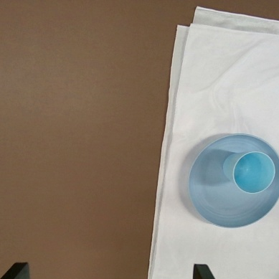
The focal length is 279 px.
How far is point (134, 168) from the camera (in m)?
0.58
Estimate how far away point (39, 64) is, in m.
0.54
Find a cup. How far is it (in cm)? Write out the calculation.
Position in the image: (253, 172)
Edge pixels: (224, 172), (274, 172)
Span in the image = 274 − 224 = 50 px
Actual span ≈ 9.1 cm
Distance = focal length × actual span / span in the image = 279 × 9.1 / 50 = 50.8 cm
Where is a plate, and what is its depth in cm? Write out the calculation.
Position in the image: (212, 193)
Edge pixels: (234, 134), (234, 226)
Span in the image = 226 − 134 = 92 px
Actual span ≈ 19.6 cm
Distance = focal length × actual span / span in the image = 279 × 19.6 / 92 = 59.4 cm
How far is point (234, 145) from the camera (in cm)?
56.5
